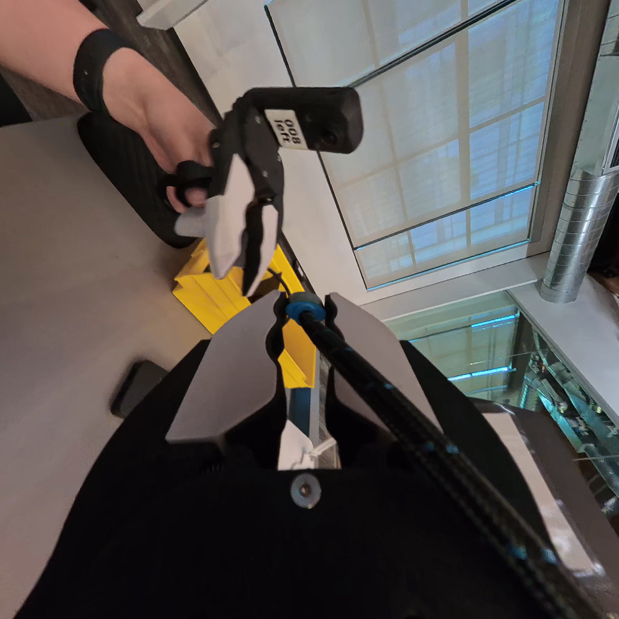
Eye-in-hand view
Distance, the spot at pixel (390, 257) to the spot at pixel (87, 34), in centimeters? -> Approximately 347.5 centimeters
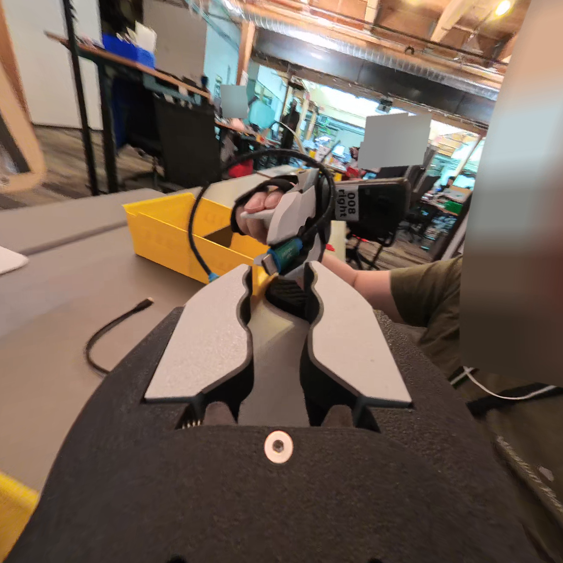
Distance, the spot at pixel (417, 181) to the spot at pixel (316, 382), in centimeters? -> Approximately 207.8 centimeters
